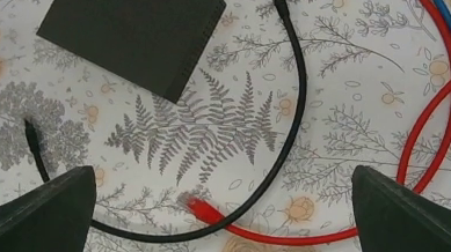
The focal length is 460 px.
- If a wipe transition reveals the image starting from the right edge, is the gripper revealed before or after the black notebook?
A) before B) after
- A)
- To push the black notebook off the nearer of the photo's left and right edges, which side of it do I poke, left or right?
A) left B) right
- B)
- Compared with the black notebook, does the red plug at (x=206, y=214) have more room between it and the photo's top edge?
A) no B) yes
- B)
